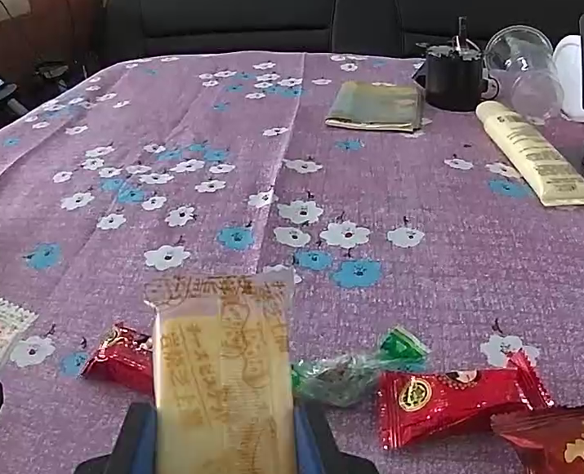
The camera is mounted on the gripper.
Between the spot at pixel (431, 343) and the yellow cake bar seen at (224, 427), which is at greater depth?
The spot at pixel (431, 343)
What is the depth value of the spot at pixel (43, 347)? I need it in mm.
Approximately 227 millimetres
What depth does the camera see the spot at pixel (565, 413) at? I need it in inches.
Approximately 6.2 inches
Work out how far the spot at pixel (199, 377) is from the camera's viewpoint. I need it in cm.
Approximately 11.9 centimetres
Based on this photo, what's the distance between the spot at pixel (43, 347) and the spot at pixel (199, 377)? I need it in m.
Approximately 0.150 metres
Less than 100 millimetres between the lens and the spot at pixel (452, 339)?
No
